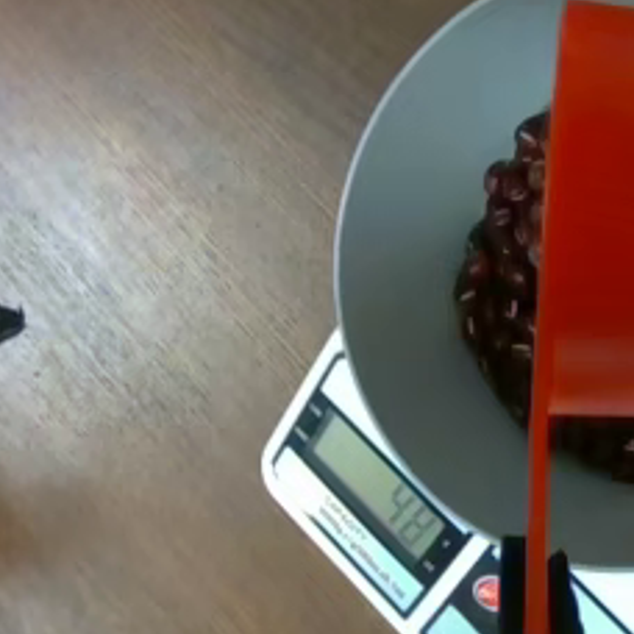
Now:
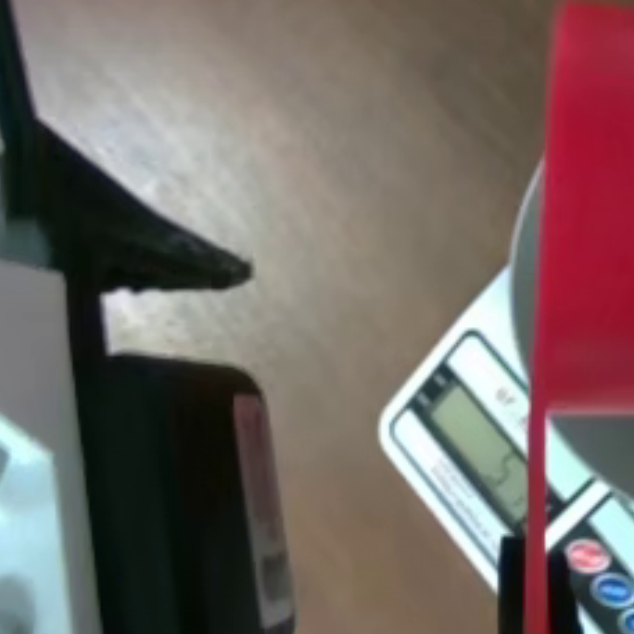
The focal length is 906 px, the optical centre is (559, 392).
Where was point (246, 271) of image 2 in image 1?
[15, 319]
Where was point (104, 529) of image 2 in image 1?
moved
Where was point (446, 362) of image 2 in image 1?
[320, 390]
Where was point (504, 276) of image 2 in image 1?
hidden
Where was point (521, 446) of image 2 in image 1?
[411, 477]
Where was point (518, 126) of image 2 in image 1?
hidden
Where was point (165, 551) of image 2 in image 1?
moved
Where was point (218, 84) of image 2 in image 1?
[55, 104]
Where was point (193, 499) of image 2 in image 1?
moved
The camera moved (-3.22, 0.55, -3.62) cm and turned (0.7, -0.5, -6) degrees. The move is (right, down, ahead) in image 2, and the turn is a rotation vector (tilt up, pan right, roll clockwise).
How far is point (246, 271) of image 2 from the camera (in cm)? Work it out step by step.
Same point in image 1: (15, 319)
Lens distortion: small
Without the rotation = (15, 319) rotated by (-0.7, 0.5, 6) degrees = (36, 275)
Shift in x = 36 - 246 = -210 px
Pixels from centre = 36 - 559 = -523 px
Depth = (focal length × move right - pixels from centre × move ahead) / shift = (906 × (-3.22) - (-523) × (-3.62)) / (-210) = (-2917.32 - 1893.26) / (-210) = -4810.58 / (-210) = 22.9 cm
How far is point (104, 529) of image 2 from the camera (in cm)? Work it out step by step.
Same point in image 1: it moved, so can't triangulate
Estimated depth ≈ 10.1 cm
